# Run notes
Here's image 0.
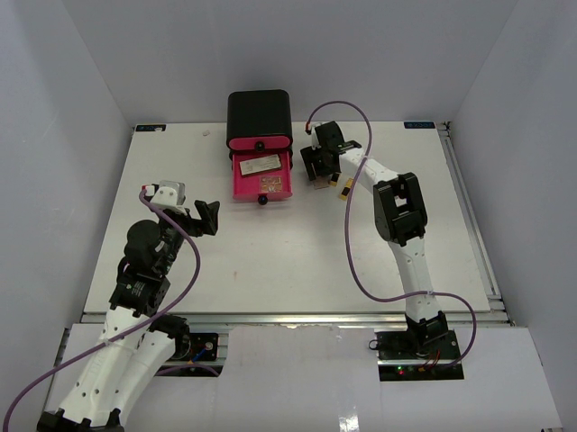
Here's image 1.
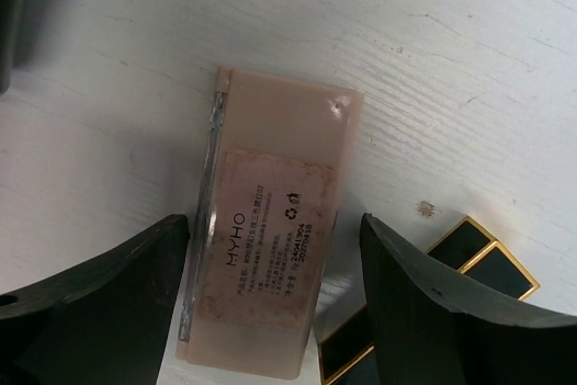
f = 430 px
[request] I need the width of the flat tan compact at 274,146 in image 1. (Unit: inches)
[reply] 1.8 inches
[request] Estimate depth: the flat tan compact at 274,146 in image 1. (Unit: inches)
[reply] 5.2 inches
